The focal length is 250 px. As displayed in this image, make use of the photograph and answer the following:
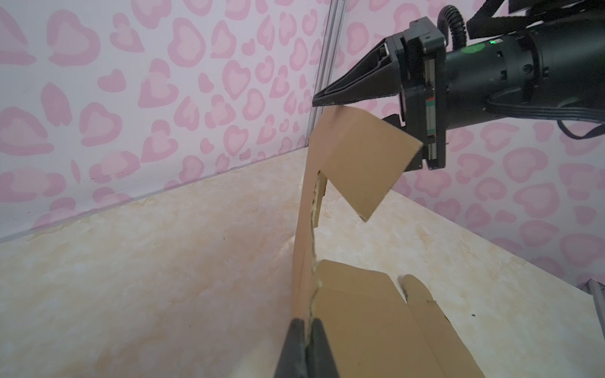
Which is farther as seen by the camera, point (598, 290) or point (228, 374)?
point (598, 290)

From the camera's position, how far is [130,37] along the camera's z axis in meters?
0.388

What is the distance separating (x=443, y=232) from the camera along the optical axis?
1.824 feet

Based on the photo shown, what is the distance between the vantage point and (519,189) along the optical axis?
21.87 inches

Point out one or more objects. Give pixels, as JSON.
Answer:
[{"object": "paper box", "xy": [363, 339]}]

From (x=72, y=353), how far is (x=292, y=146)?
647mm

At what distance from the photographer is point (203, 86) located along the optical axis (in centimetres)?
50.4

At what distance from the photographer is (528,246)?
57.1 cm

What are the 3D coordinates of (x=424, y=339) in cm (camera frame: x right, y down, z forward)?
(15.5, 17.9, 32.0)

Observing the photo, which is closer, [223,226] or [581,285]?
[223,226]

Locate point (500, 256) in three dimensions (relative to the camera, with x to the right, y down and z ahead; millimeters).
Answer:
(410, 131, 519)

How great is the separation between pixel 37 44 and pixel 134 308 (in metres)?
0.333

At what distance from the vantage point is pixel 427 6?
56.7 cm

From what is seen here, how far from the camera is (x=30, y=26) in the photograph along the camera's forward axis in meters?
0.311

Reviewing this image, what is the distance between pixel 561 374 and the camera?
33.4 cm

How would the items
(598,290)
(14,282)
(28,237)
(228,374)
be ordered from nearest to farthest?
(228,374), (14,282), (28,237), (598,290)

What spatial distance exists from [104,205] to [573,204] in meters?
0.900

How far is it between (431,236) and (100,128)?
0.637 meters
